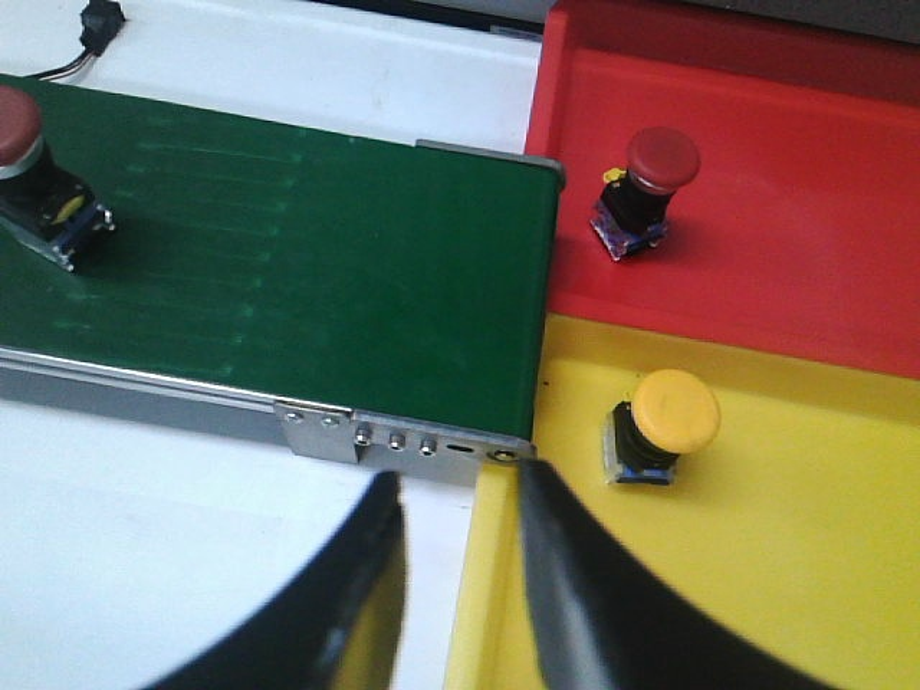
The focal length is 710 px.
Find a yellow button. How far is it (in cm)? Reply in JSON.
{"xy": [676, 408], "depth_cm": 30.7}
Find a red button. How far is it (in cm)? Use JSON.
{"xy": [663, 154], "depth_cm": 36.5}
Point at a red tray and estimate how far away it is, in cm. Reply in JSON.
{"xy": [787, 255], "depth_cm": 43.3}
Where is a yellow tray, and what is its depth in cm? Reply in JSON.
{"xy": [784, 528], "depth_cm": 35.6}
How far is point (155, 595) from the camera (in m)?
0.33
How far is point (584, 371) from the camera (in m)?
0.39
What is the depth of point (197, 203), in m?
0.34
